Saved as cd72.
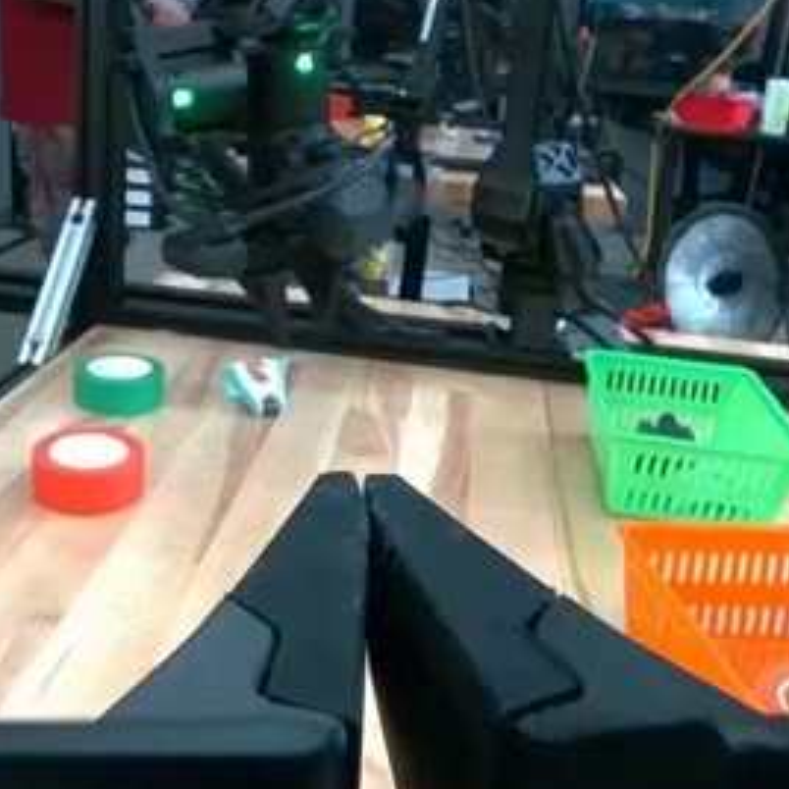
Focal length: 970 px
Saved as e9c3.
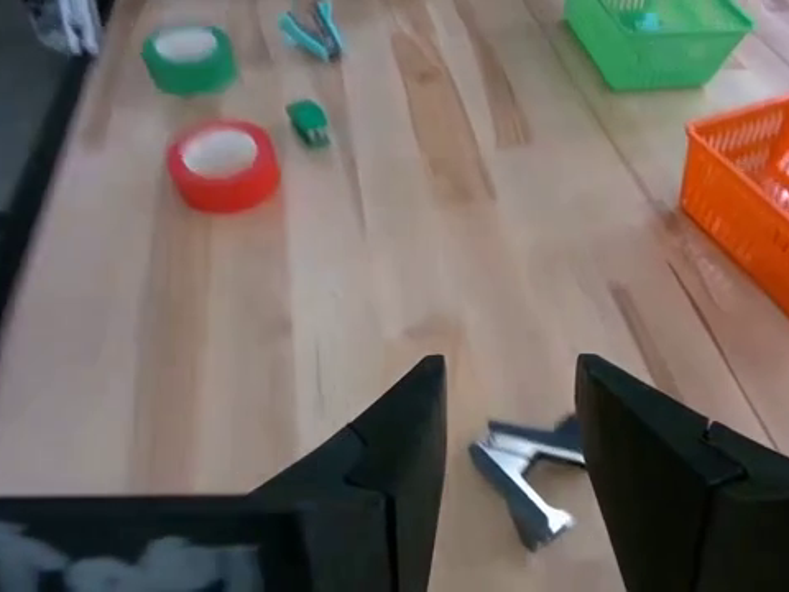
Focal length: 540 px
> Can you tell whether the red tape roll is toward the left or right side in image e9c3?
left
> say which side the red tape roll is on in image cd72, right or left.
left
